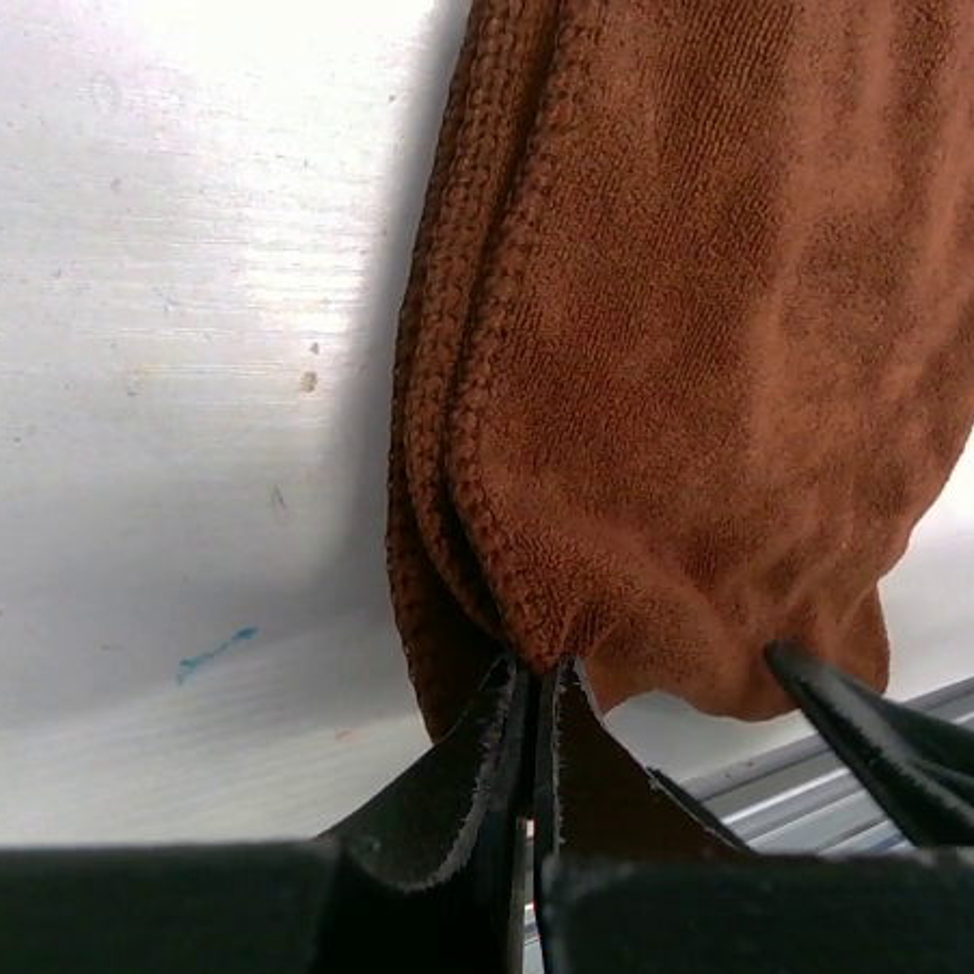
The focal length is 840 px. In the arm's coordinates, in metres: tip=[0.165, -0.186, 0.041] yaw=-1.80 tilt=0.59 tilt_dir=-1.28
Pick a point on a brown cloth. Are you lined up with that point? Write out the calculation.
Brown cloth: pixel (741, 238)
Going straight down, the gripper lands at: (517, 630)
Error right in the picture: about 0.053 m
Error up in the picture: about 0.063 m
Picture right, in the arm's axes = (cos(yaw), sin(yaw)) = (cos(-1.80), sin(-1.80)) = (-0.227, -0.974)
Picture up, in the arm's axes = (-sin(yaw), cos(yaw)) = (0.974, -0.227)
Move = error right * picture right + error up * picture up = 0.053 * (-0.227, -0.974) + 0.063 * (0.974, -0.227) = (0.049, -0.066) m
Goal = tip + move = (0.165, -0.186) + (0.049, -0.066) = (0.214, -0.252) m
Length of the move = sqrt(0.049^2 + (-0.066)^2) = 0.082 m
Lined up (within 0.02 m)? 0.082 >= 0.02, so no
